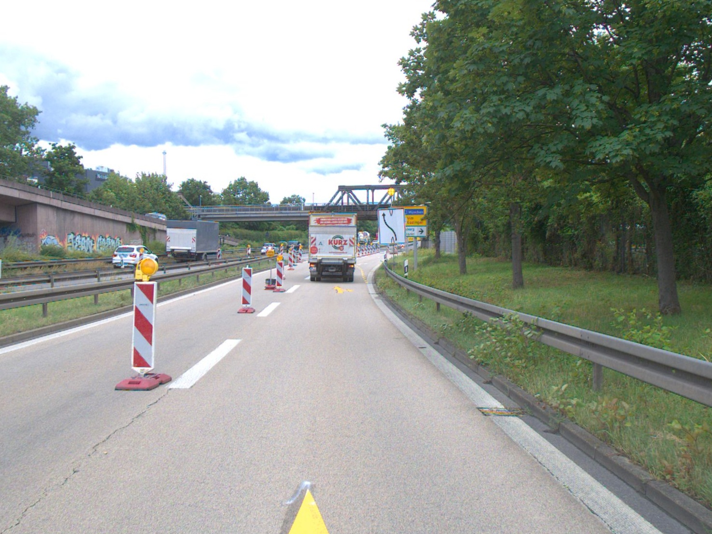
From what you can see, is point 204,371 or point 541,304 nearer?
point 204,371

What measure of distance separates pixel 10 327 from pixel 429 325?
877cm

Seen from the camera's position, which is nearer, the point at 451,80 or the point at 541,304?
the point at 451,80

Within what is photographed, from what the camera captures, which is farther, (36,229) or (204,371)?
(36,229)

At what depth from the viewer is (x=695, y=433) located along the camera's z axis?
20.6 ft

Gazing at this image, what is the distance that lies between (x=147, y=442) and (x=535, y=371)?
16.1ft

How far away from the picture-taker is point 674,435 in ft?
19.7

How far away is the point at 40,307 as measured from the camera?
65.4 ft

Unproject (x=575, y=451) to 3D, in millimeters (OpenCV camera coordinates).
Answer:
(1843, 1475, 6571)

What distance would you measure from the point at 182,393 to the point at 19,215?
222 ft

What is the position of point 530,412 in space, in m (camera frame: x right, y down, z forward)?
(1.85, 1.46, 8.26)

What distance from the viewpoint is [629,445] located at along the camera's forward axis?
6160 mm

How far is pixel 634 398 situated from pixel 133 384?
5.72 meters

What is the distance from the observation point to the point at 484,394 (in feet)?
31.1

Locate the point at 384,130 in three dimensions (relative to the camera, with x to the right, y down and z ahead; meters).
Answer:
(2.06, -9.28, 55.55)

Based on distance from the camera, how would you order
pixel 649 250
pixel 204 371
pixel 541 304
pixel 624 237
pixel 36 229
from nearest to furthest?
pixel 204 371
pixel 541 304
pixel 649 250
pixel 624 237
pixel 36 229

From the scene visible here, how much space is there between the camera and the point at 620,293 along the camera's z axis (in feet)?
68.7

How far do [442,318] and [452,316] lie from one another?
0.40 meters

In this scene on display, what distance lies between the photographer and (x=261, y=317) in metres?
21.6

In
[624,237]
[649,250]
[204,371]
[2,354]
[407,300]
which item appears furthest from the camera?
[624,237]

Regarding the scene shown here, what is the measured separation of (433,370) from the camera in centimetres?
1156

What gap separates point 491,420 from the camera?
25.9 feet

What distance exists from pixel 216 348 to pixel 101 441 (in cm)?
724
